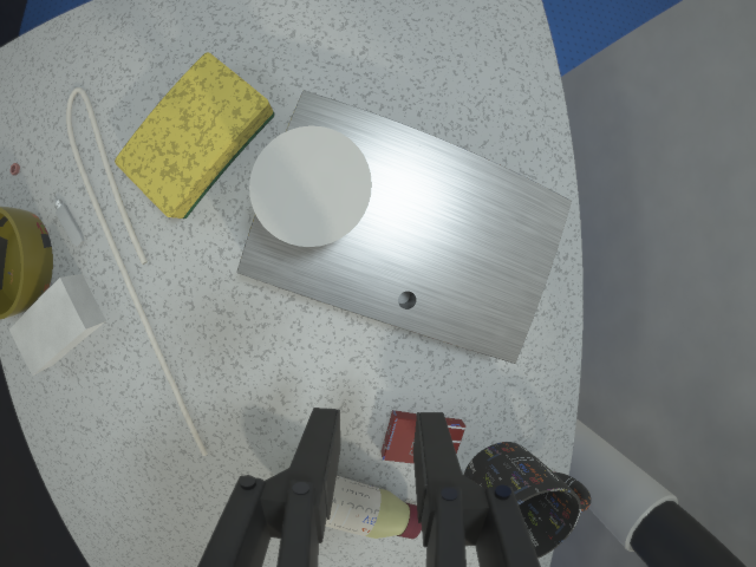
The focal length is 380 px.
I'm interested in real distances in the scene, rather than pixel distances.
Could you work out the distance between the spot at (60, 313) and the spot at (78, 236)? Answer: 6.1 centimeters.
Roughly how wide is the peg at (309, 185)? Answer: 5.3 centimeters.
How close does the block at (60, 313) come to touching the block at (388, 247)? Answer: 13.3 centimeters.
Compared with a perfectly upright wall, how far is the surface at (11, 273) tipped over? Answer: 90 deg.
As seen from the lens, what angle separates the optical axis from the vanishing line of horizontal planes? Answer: 81 deg.
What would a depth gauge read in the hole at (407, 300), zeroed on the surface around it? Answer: 2.1 centimeters.
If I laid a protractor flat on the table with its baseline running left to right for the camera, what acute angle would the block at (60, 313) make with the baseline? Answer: 30 deg.
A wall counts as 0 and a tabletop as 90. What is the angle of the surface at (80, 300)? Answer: 0 deg.
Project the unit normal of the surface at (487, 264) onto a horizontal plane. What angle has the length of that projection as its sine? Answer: 0 deg.
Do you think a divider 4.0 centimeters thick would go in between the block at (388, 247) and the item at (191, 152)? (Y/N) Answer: N.
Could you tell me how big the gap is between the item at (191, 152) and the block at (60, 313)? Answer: 9.3 centimeters.
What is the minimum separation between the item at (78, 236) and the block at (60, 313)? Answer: 2.1 centimeters.
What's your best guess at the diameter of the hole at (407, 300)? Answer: 1.1 centimeters.
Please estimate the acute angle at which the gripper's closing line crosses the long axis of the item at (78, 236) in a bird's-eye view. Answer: 51 deg.
